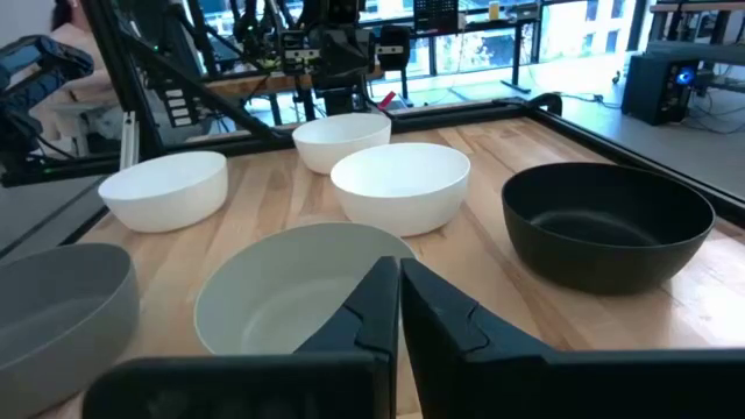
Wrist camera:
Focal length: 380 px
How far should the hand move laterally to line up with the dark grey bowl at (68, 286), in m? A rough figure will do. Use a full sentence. The sideways correction needed to align the end effector with the dark grey bowl at (68, 286) is 0.30 m left.
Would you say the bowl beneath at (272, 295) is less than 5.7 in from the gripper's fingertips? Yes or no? no
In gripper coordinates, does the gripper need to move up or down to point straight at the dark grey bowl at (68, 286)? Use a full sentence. In the end effector's frame, pointing straight at the dark grey bowl at (68, 286) requires the gripper to move down.
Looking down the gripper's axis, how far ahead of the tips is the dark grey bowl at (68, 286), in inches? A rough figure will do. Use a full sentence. The gripper's remaining advance to be level with the dark grey bowl at (68, 286) is 8 in.
